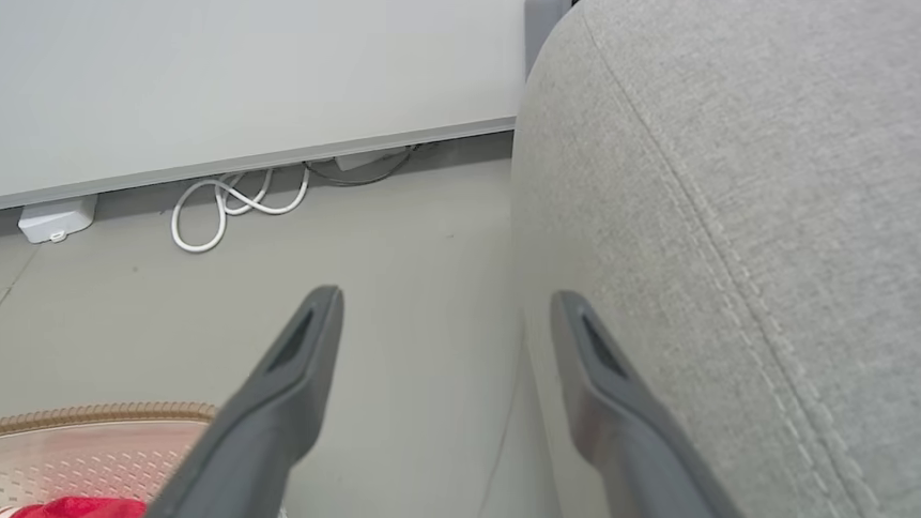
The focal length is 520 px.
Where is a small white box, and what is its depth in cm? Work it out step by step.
Pixel: (55, 217)
Opposite edges: (20, 227), (93, 215)
Size in the image = sqrt((93 - 20)^2 + (227 - 215)^2) = 74 px
Physical size: about 9.8 cm
Depth = focal length * physical size / size in the image = 520 * 9.8 / 74 = 68.9 cm
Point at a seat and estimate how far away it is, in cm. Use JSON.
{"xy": [840, 217], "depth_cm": 14.5}
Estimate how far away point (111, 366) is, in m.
0.577
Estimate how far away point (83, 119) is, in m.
0.625
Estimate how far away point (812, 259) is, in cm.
14.2
